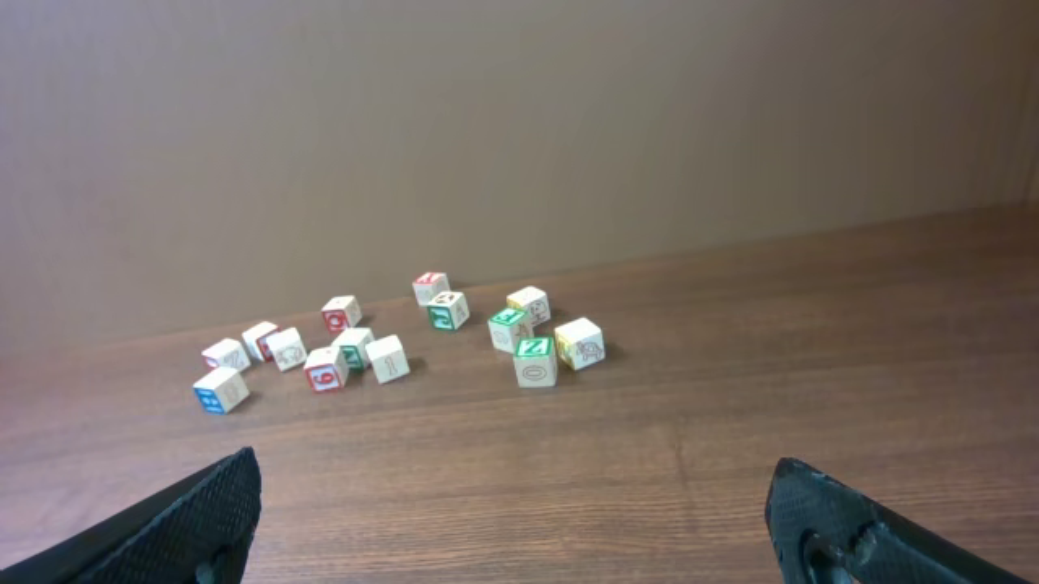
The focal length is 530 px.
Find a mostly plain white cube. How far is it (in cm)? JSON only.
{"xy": [387, 357], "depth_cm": 47.7}
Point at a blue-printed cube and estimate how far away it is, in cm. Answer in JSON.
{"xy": [219, 390], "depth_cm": 48.1}
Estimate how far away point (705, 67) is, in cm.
52.6
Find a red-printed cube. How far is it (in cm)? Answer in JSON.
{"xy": [327, 372], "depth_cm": 48.6}
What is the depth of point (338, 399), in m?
0.47
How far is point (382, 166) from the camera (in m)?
0.59
